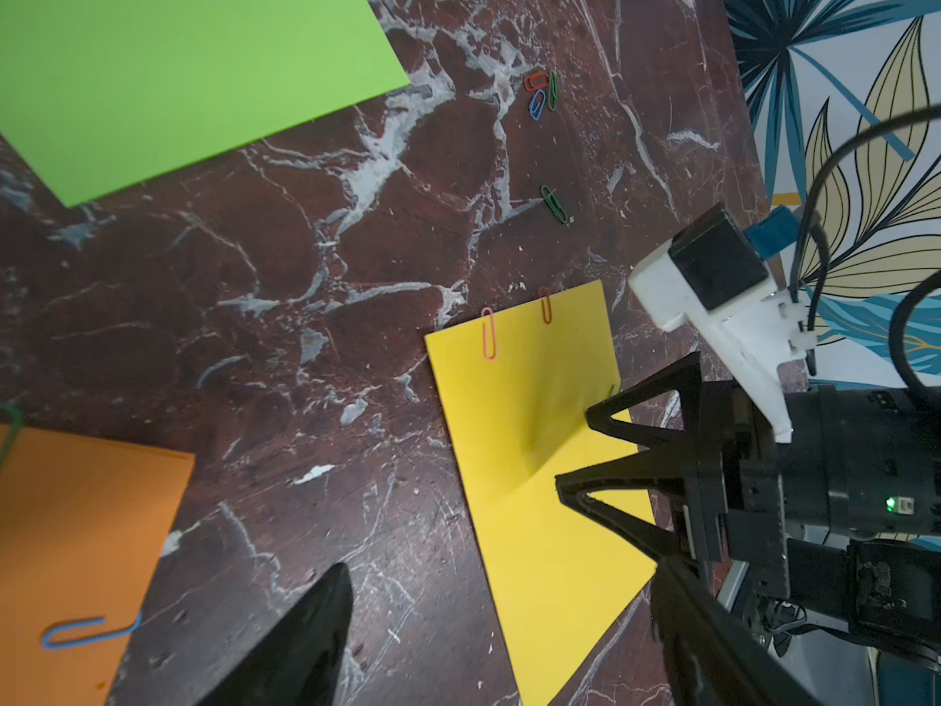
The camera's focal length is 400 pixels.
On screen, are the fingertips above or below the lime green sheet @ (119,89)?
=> Below.
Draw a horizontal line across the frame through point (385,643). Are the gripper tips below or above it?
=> Above.
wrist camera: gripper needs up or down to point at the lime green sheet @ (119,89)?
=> Up.
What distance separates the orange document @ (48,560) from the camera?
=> ~11.4 centimetres.
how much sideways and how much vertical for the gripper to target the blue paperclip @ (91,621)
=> 12.4 centimetres left; 3.3 centimetres down.
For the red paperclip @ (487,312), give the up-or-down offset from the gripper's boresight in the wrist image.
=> 0.4 centimetres up.
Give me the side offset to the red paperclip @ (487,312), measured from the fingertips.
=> 0.9 centimetres left.
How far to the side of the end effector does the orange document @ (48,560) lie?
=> 13.2 centimetres left.
